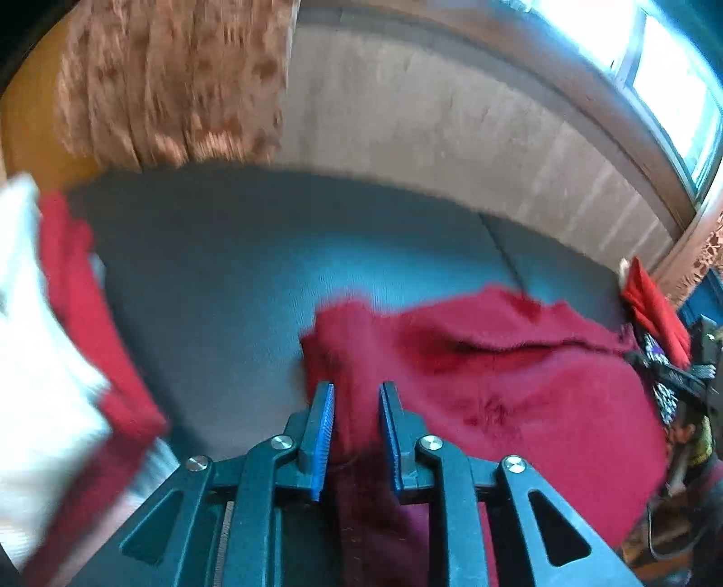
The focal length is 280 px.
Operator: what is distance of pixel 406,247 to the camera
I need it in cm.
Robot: 27.7 cm
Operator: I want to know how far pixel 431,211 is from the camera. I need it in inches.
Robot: 13.7 in
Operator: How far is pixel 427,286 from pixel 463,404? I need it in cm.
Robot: 12.4 cm
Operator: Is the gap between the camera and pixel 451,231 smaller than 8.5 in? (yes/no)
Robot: no
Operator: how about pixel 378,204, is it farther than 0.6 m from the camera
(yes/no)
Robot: no
